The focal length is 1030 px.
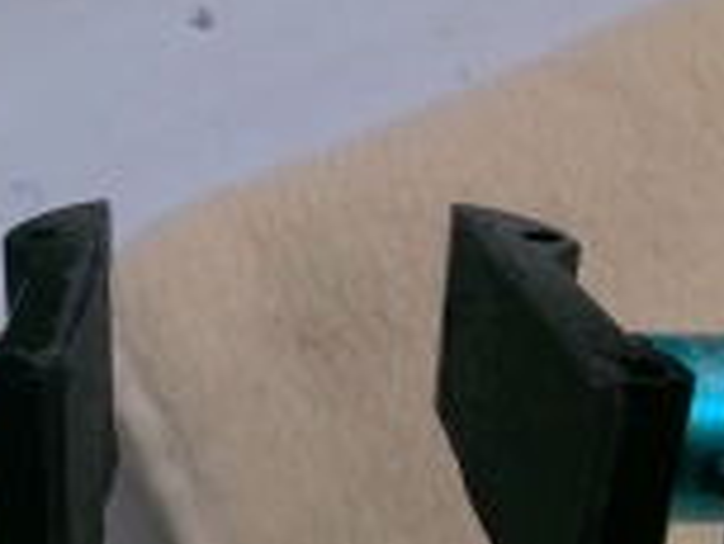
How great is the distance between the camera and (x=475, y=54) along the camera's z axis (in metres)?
0.232

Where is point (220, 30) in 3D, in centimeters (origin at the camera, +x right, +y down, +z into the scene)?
(-3.2, -5.4, 22.7)

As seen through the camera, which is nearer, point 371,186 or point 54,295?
point 54,295

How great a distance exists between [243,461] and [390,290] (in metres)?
0.044

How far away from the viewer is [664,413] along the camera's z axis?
79mm

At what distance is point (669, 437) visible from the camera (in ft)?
0.262

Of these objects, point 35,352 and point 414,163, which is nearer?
point 35,352

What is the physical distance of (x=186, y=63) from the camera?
0.221m

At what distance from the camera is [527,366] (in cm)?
9.2

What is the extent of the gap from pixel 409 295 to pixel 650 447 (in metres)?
0.118

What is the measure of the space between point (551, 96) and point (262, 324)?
8.4 centimetres

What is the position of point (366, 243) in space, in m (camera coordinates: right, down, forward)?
(0.000, -0.006, 0.202)

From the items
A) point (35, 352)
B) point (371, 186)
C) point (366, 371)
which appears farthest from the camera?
point (371, 186)

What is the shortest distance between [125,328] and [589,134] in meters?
0.105

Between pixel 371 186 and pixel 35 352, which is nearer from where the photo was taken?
pixel 35 352

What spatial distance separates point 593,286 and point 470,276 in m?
0.099

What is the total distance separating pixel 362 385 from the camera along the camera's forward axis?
0.609 feet

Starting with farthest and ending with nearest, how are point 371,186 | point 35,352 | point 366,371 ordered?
point 371,186 > point 366,371 > point 35,352

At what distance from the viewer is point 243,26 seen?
228mm

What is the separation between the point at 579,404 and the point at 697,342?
0.013 meters

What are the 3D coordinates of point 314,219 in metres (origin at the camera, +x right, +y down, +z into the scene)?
(-0.010, -0.010, 0.203)

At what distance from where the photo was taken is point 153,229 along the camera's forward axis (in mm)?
197

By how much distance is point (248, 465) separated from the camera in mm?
175
